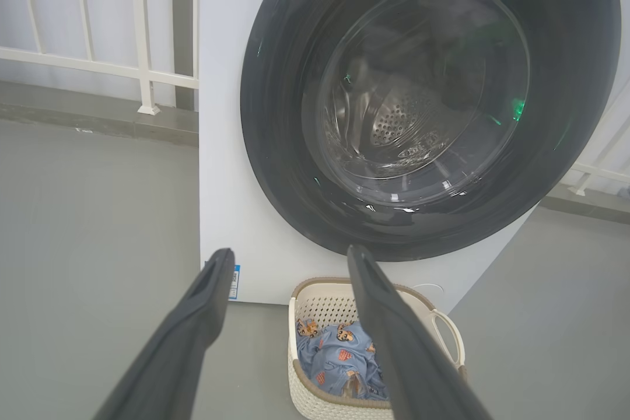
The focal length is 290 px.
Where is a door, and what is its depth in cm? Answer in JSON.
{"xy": [276, 146], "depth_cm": 38.3}
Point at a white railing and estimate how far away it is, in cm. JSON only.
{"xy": [141, 59], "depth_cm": 101.4}
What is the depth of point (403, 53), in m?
0.404
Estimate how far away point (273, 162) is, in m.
0.393
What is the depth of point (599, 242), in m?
1.233
